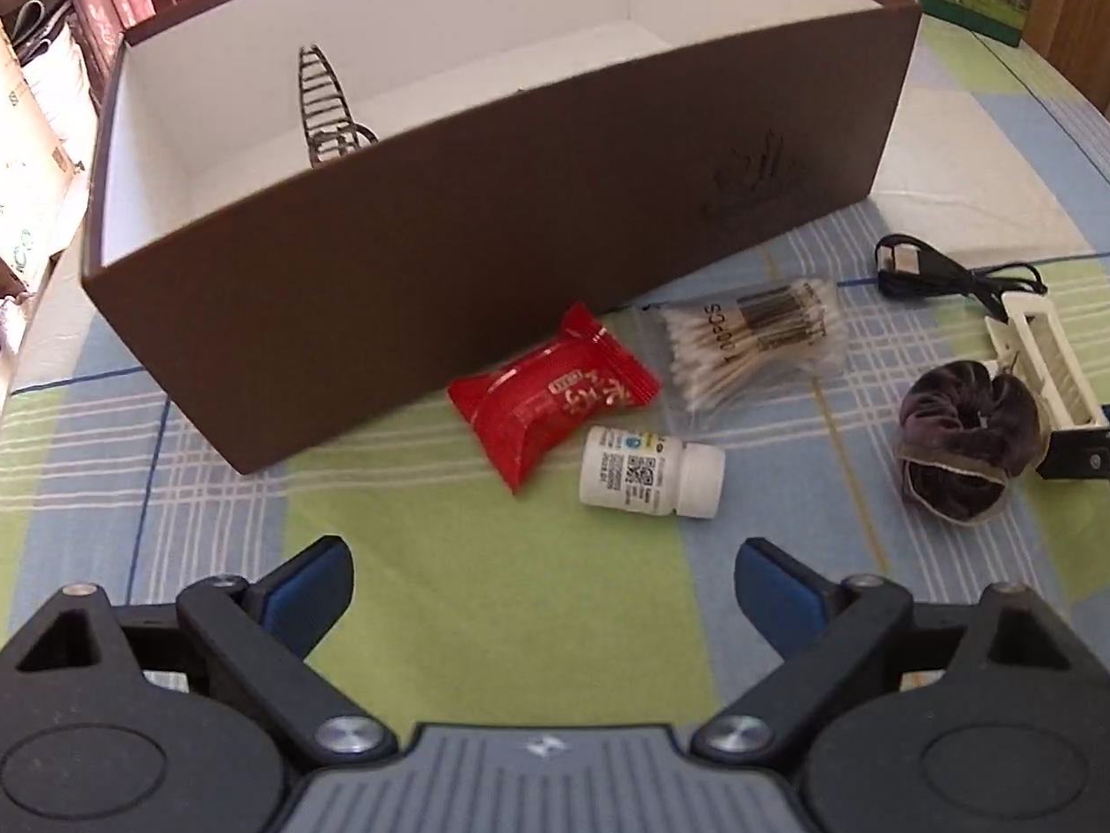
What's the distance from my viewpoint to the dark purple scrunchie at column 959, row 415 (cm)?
About 20.9 cm.
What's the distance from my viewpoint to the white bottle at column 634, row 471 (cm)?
About 21.7 cm.
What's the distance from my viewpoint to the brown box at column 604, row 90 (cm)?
About 19.2 cm.
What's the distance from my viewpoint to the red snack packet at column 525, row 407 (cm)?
About 23.5 cm.
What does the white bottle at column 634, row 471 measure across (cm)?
About 2.7 cm.
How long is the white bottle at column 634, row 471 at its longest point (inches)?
About 1.9 in.
